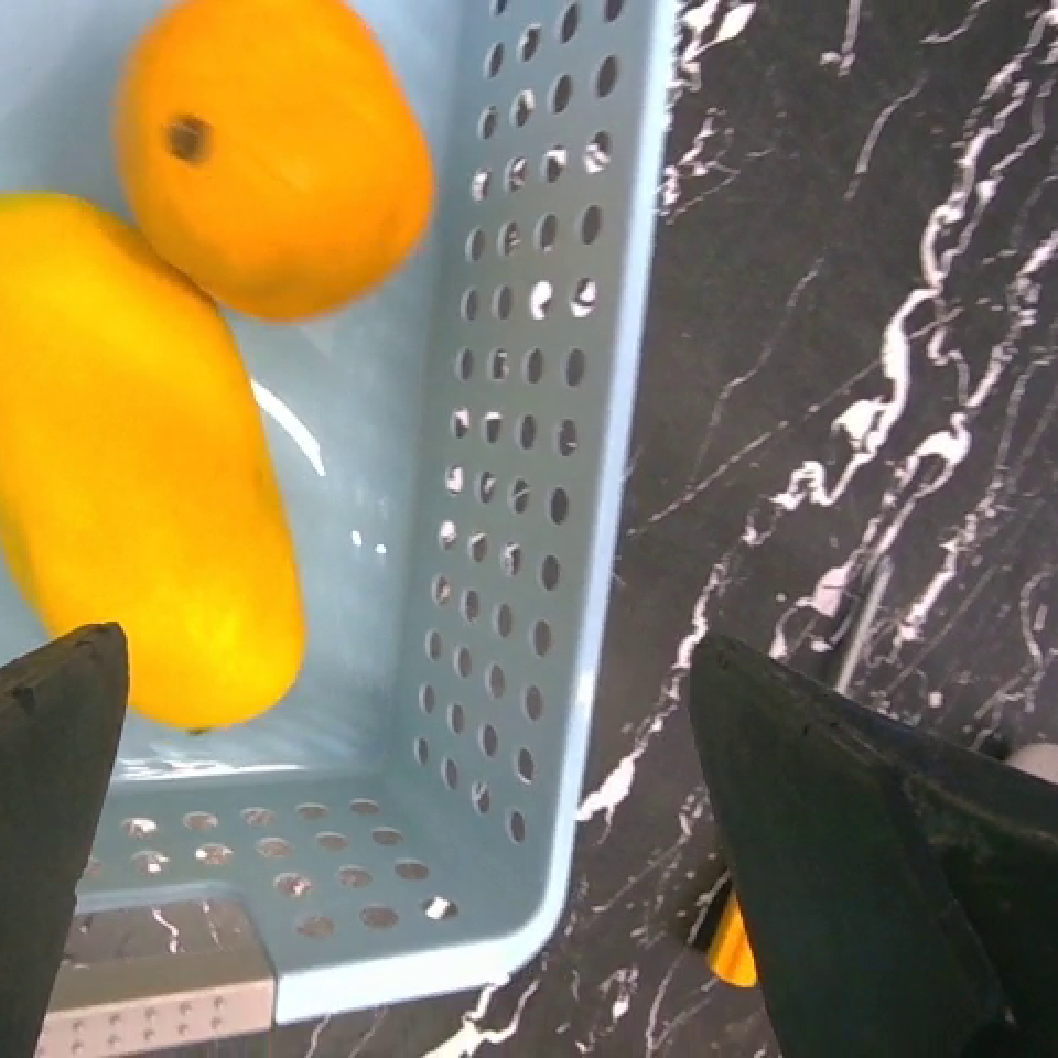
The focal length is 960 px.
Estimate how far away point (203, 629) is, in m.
0.193
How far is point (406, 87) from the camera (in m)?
0.244
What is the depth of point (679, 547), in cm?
31.1
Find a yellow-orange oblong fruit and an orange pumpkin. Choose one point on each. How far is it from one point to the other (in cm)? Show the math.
Yellow-orange oblong fruit: at (102, 380), depth ≈ 18.2 cm
Orange pumpkin: at (276, 177), depth ≈ 17.7 cm
Offset in the image plane ≈ 5.0 cm
Depth offset = 18.2 - 17.7 = 0.5 cm
Total distance = √(offset in the image plane² + depth offset²) = √(5.0² + 0.5²) = 5.0 cm
